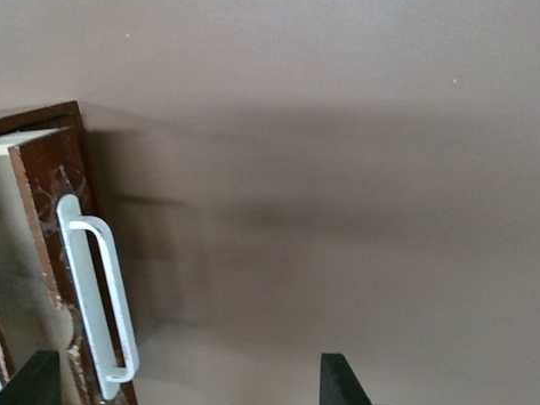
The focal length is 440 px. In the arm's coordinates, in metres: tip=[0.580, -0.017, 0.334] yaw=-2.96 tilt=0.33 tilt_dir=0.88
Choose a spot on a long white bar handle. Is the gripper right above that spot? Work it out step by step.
Long white bar handle: pixel (96, 293)
Going straight down, the gripper lands at: (285, 132)
Gap right in the image ≈ -0.154 m
Gap up in the image ≈ -0.125 m
Image right, in the arm's axes = (cos(yaw), sin(yaw)) = (cos(-2.96), sin(-2.96)) = (-0.984, -0.181)
Image up, in the arm's axes = (-sin(yaw), cos(yaw)) = (0.181, -0.984)
Move = gap right * image right + gap up * image up = -0.154 * (-0.984, -0.181) + (-0.125) * (0.181, -0.984) = (0.129, 0.151) m
New position = tip + move = (0.580, -0.017) + (0.129, 0.151) = (0.709, 0.134) m
Distance to move = sqrt(0.129^2 + 0.151^2) = 0.199 m
Lined up (within 0.02 m)? 0.199 >= 0.02, so no
